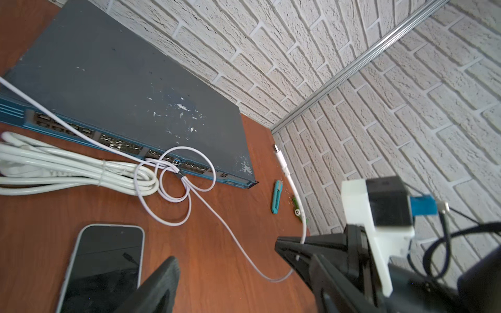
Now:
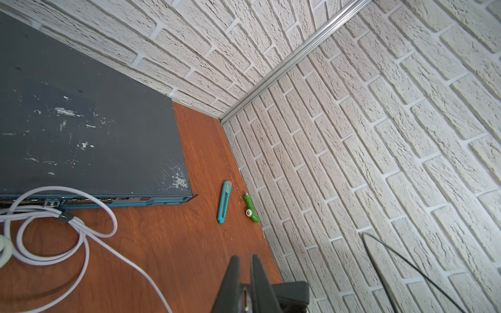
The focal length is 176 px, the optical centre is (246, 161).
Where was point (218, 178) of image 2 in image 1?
[271, 177]
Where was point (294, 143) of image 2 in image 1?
[345, 151]
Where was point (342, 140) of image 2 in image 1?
[398, 147]
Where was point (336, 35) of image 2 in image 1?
[389, 50]
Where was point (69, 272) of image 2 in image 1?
[181, 212]
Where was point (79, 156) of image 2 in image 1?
[189, 135]
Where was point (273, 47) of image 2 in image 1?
[326, 64]
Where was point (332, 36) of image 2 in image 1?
[385, 51]
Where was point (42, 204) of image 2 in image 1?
[171, 162]
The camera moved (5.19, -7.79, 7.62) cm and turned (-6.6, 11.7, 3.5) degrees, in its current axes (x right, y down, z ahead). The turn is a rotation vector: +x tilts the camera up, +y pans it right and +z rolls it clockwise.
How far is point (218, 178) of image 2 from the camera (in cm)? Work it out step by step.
In image 1: (271, 177)
Lens distortion: small
Corrected for the turn = (271, 177) rotated by (6.6, -11.7, -3.5) degrees = (235, 156)
Parallax in y = 156 − 178 = -22 px
Pixels from centre = 156 − 161 = -5 px
Depth = (focal length × move down − pixels from centre × move ahead) ÷ parallax = (176 × (-7.79) − (-5) × 7.62) ÷ (-22) = (-1371.04 − (-38.1)) ÷ (-22) = -1332.94 ÷ (-22) = 60.6 cm
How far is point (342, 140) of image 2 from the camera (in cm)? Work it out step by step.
In image 1: (398, 147)
Lens distortion: small
Corrected for the turn = (398, 147) rotated by (6.6, -11.7, -3.5) degrees = (344, 122)
Parallax in y = 122 − 140 = -18 px
Pixels from centre = 122 − 161 = -39 px
Depth = (focal length × move down − pixels from centre × move ahead) ÷ parallax = (176 × (-7.79) − (-39) × 7.62) ÷ (-18) = (-1371.04 − (-297.18)) ÷ (-18) = -1073.86 ÷ (-18) = 59.7 cm
